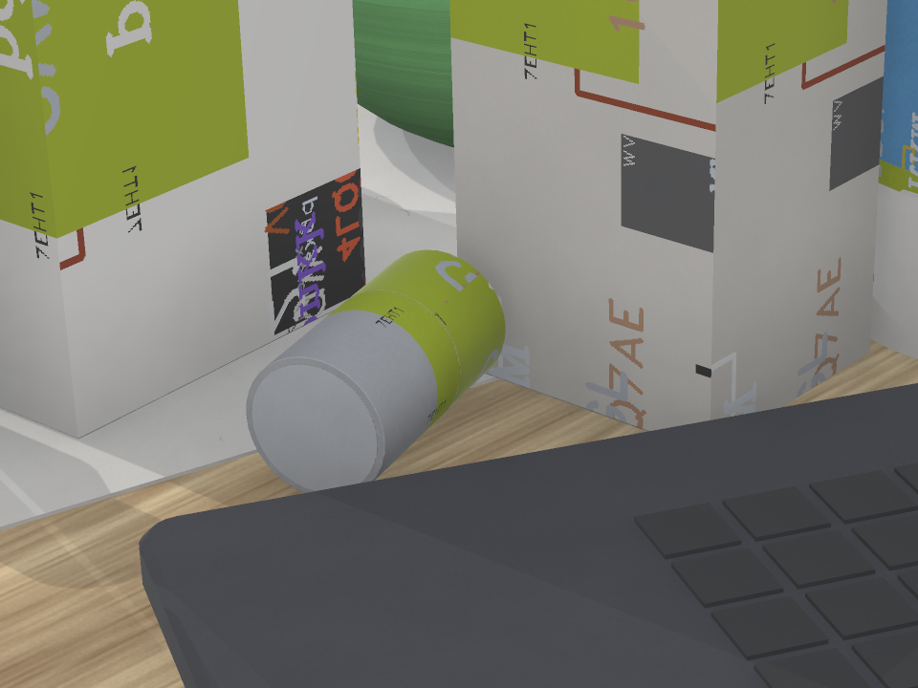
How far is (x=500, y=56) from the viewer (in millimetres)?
527

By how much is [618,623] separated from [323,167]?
0.177m

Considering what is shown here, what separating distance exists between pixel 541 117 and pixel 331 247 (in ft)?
0.284

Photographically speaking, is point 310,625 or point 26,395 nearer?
point 310,625

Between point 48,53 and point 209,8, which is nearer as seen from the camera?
point 48,53

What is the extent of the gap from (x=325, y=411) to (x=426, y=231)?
0.489 feet

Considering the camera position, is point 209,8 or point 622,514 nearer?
point 622,514

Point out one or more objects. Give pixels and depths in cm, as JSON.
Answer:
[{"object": "battery", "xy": [376, 372], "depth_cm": 50.3}]

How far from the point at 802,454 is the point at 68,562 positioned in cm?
15.3

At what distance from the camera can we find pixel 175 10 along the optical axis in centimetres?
53.0

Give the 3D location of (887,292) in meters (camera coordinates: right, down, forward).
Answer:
(0.100, -0.012, 0.567)

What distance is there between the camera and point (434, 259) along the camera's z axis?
21.44 inches

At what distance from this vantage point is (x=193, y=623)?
44.9 cm

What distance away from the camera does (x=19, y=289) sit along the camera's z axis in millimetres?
535

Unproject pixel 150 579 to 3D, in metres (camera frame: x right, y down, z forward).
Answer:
(-0.060, 0.046, 0.469)

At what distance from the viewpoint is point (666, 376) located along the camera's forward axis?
0.527m

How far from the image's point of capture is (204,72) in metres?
0.542

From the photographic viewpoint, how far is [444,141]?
690mm
